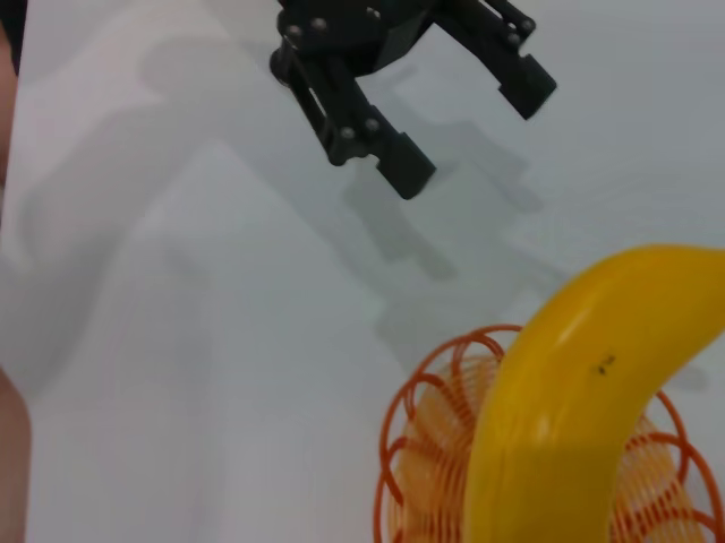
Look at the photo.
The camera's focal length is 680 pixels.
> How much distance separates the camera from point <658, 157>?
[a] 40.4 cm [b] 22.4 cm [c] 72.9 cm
[a] 40.4 cm
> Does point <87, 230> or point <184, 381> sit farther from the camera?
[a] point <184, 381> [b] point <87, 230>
[b] point <87, 230>
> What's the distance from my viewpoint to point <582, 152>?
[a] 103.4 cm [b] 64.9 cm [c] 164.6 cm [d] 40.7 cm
[d] 40.7 cm
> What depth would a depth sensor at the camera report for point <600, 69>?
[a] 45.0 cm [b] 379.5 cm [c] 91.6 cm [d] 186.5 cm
[a] 45.0 cm
